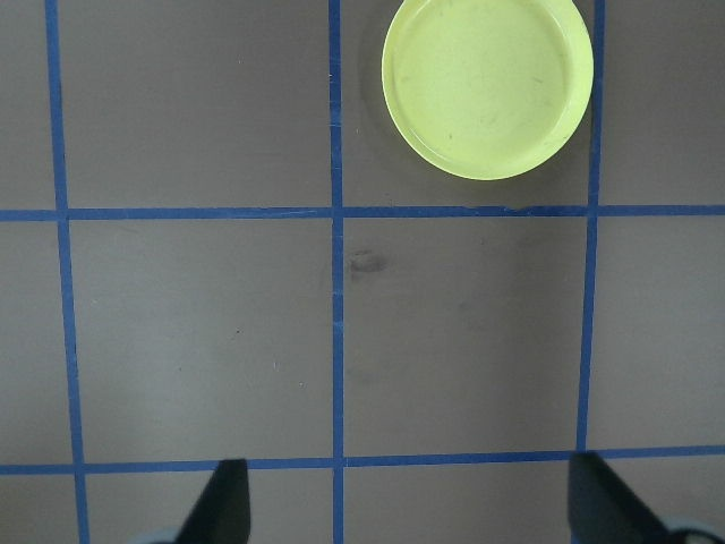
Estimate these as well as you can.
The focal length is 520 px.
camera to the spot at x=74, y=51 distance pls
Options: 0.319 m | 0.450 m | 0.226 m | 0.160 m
0.450 m
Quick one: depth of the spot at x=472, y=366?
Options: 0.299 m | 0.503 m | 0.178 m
0.503 m
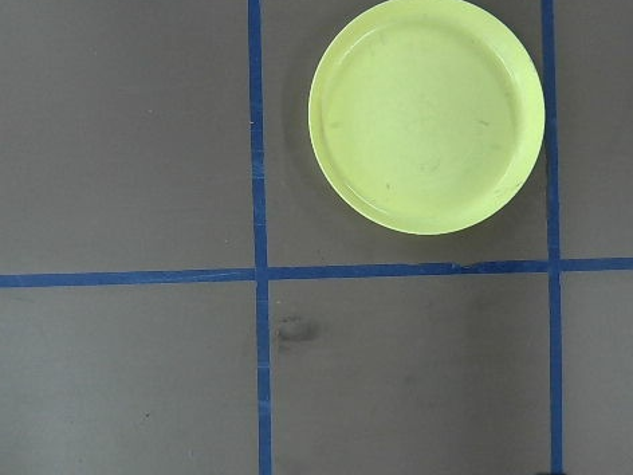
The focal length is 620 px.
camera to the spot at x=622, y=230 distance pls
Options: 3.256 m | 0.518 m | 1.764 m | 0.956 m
0.518 m
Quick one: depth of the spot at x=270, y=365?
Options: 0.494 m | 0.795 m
0.494 m
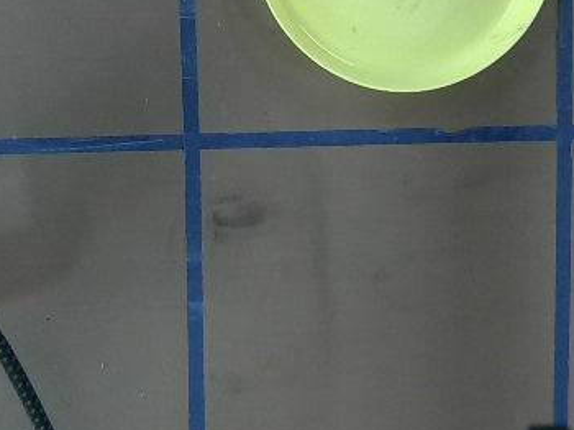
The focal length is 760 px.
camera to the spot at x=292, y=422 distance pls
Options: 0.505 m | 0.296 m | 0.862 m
0.505 m
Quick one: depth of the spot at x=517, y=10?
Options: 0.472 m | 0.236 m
0.472 m
